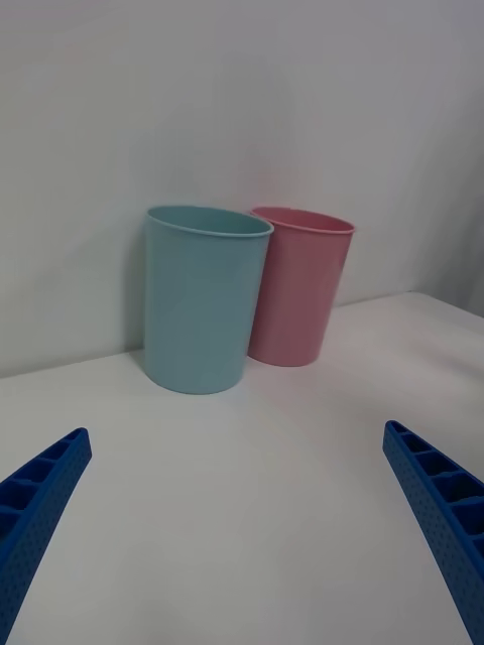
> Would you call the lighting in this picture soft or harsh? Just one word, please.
Soft
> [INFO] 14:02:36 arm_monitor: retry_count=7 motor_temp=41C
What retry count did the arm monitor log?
7 retries
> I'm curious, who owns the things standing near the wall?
Can't tell from the photo.
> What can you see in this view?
A light blue bin and a pink bin stand on a white surface by a pale wall, with two blue gripper fingers in front.
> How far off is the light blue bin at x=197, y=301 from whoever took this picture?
0.475m
